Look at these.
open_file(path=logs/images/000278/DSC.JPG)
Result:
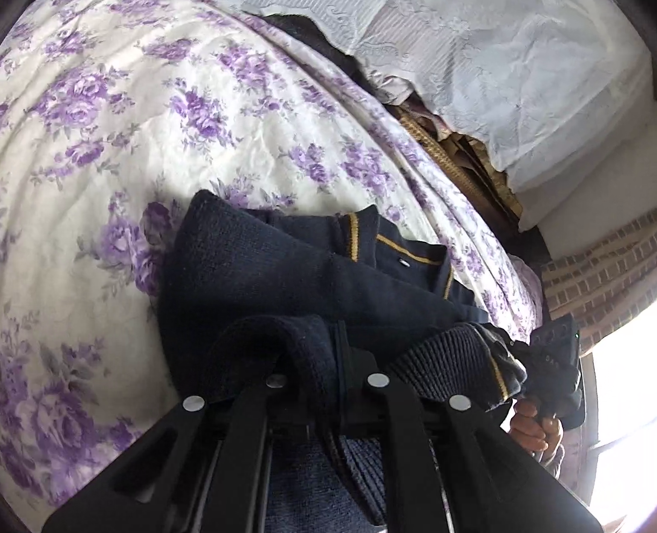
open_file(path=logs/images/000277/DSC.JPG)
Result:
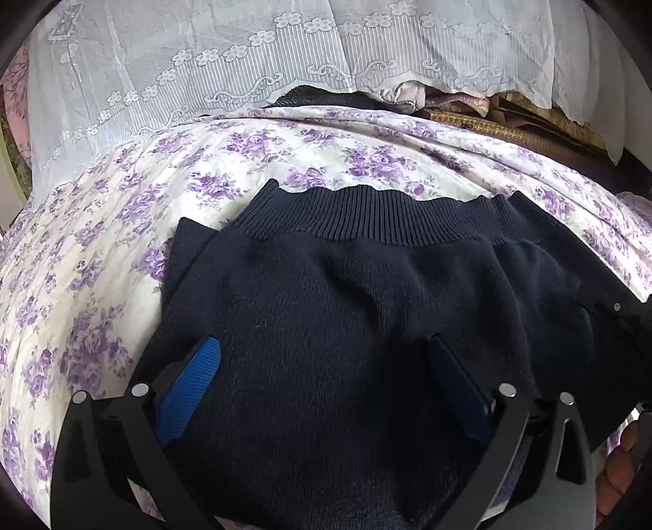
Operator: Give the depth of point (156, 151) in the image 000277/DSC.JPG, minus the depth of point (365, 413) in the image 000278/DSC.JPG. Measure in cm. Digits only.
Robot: 22.2
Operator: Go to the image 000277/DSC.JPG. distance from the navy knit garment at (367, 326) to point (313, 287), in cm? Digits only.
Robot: 3.5
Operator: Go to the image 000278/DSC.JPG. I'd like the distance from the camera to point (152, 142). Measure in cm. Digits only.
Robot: 9.8
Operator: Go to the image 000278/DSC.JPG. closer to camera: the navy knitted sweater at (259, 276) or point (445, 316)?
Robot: navy knitted sweater at (259, 276)
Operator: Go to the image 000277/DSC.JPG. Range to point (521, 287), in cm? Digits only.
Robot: 12.2
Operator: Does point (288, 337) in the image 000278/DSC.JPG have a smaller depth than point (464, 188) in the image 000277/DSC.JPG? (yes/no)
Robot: yes
